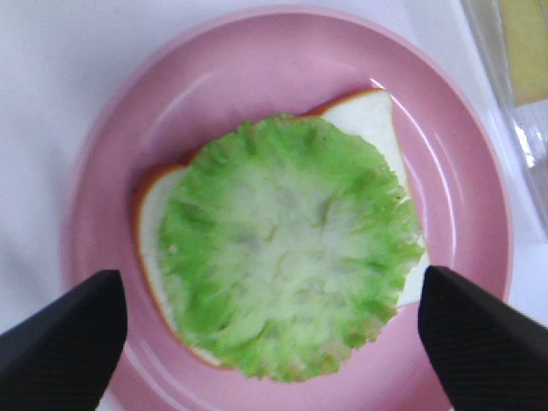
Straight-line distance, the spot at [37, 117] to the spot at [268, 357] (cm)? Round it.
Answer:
Straight line: 14 cm.
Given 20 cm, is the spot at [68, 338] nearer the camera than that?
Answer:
Yep
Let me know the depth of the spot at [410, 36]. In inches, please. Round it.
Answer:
I'd say 9 in.
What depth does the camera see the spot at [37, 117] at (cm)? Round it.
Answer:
Somewhere near 17 cm.
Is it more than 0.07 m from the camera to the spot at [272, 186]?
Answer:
Yep
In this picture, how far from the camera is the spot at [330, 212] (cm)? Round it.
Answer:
Maybe 18 cm.
